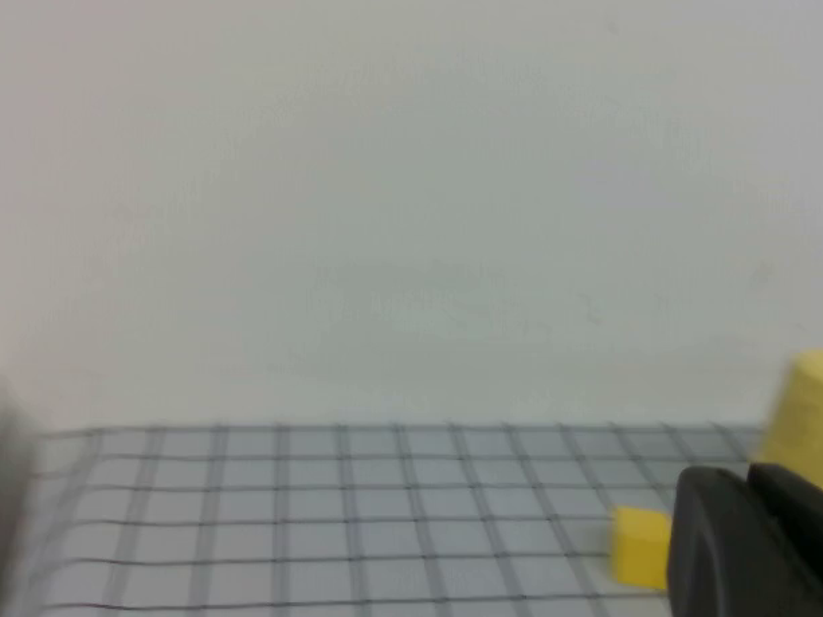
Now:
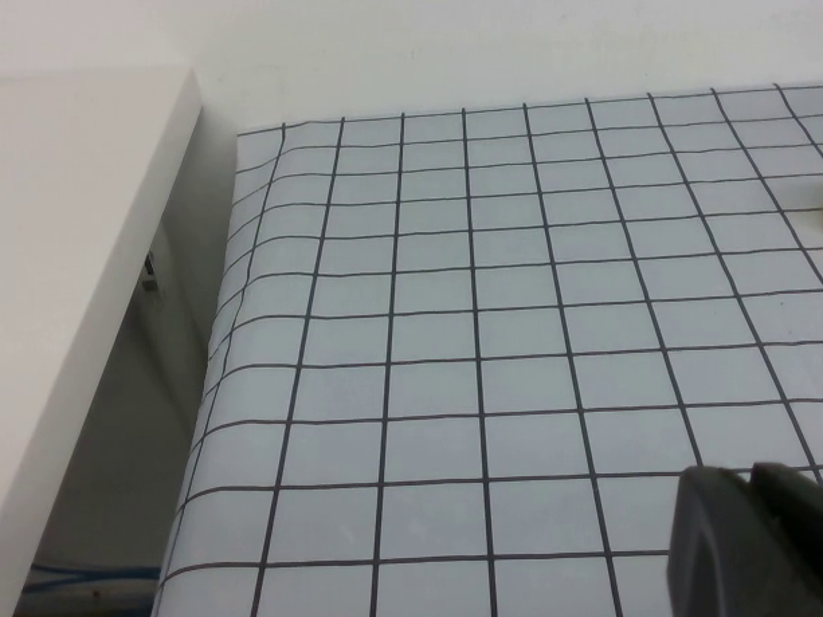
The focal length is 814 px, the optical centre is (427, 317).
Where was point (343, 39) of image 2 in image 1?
[167, 353]
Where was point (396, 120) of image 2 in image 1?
[209, 432]
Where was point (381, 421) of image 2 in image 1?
out of view
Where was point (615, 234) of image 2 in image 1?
[419, 570]
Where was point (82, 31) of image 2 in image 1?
out of view
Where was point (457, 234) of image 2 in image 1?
[261, 564]
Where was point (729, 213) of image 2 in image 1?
[524, 554]
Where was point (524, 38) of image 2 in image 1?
[343, 368]
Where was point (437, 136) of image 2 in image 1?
[251, 452]
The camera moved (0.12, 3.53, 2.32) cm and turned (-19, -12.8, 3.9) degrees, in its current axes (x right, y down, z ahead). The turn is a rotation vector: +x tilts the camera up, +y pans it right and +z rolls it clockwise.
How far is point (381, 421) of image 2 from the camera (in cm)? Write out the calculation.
Same point in image 1: out of view, so can't triangulate
Depth by eye ≈ 43.7 cm
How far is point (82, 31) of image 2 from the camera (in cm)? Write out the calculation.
Same point in image 1: out of view, so can't triangulate
Depth by eye ≈ 66.4 cm
